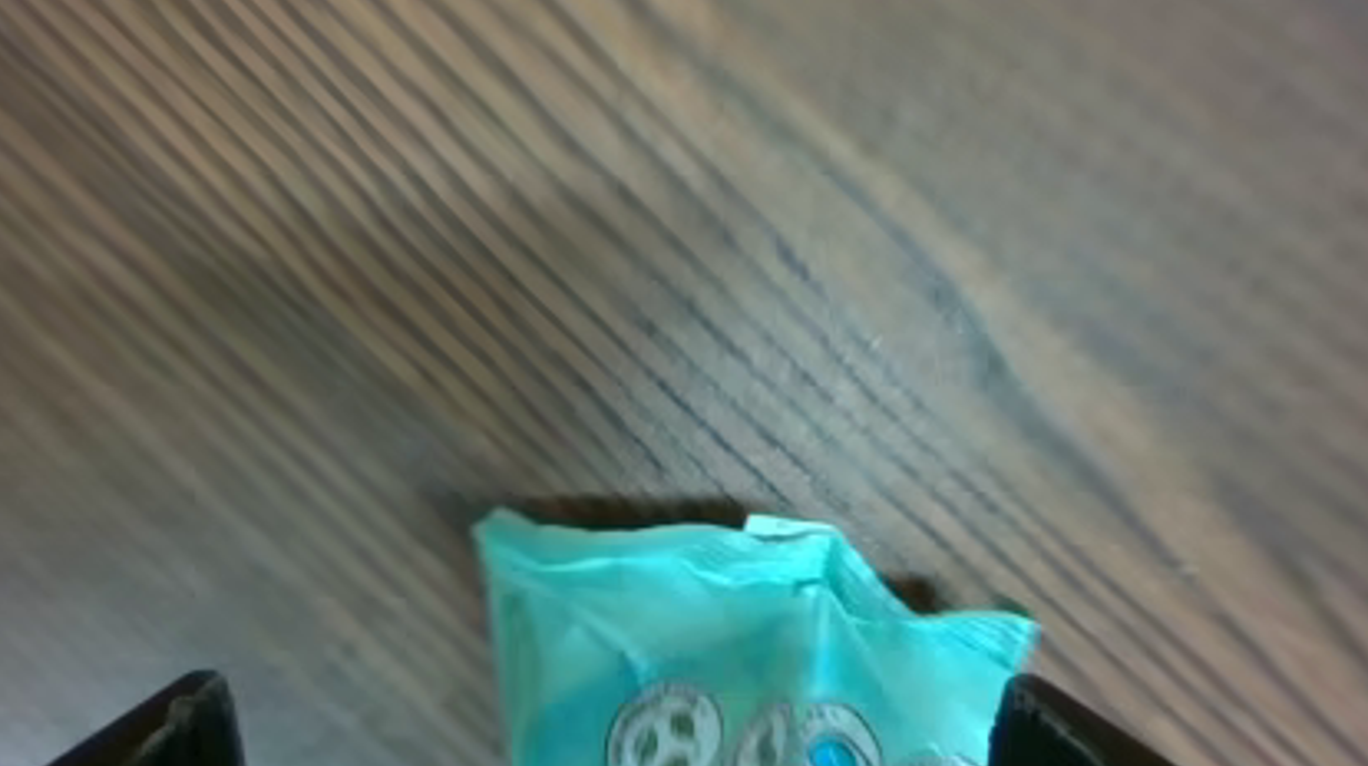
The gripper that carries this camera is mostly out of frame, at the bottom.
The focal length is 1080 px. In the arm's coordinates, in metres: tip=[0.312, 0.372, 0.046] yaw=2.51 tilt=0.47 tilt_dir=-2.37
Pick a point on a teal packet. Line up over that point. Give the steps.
Teal packet: pixel (745, 711)
Spot straight below the gripper: (572, 597)
Error right in the picture ≈ 0.023 m
Error up in the picture ≈ -0.015 m
Picture right, in the arm's axes = (cos(yaw), sin(yaw)) = (cos(2.51), sin(2.51)) = (-0.807, 0.590)
Picture up, in the arm's axes = (-sin(yaw), cos(yaw)) = (-0.590, -0.807)
Move = error right × picture right + error up × picture up = 0.023 × (-0.807, 0.590) + (-0.015) × (-0.590, -0.807) = (-0.010, 0.026) m
New position = tip + move = (0.312, 0.372) + (-0.010, 0.026) = (0.302, 0.398) m
Distance to move = √((-0.010)² + 0.026²) = 0.028 m
Already lined up (within 0.02 m)? 0.028 ≥ 0.02, so no
